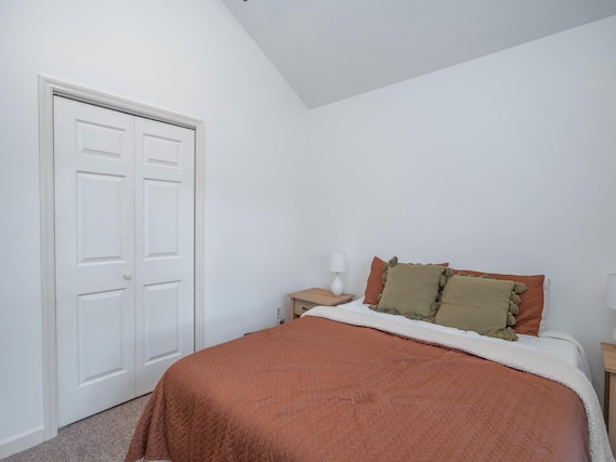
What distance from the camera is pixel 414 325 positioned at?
1.97 meters

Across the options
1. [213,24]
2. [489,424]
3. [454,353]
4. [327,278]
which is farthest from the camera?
[327,278]

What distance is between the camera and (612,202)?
6.26 ft

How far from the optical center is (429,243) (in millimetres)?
2603

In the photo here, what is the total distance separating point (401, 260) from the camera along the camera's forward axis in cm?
276

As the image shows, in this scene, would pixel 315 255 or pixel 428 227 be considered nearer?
pixel 428 227

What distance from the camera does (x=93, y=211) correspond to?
1953 mm

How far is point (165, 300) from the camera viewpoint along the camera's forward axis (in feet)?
7.64

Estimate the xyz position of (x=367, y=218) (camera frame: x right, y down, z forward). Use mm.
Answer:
(580, -127, 2996)

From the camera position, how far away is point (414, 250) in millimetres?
2686

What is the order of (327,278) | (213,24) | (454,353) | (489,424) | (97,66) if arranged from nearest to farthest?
(489,424)
(454,353)
(97,66)
(213,24)
(327,278)

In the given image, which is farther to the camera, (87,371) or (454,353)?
(87,371)

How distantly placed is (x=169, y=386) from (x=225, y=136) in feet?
6.58

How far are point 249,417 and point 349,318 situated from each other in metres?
1.11

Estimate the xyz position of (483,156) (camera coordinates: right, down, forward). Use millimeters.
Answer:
(1330, -567, 2339)

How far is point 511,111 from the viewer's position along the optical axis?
222cm

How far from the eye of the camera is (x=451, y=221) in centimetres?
249

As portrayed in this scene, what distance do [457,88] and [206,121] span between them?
6.70 ft

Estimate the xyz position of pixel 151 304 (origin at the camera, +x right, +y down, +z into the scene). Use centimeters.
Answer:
(-117, 55, 225)

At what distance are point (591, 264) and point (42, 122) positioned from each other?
342 centimetres

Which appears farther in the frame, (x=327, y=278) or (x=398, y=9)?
(x=327, y=278)

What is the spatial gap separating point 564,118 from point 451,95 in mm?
773

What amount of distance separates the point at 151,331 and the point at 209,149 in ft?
4.91
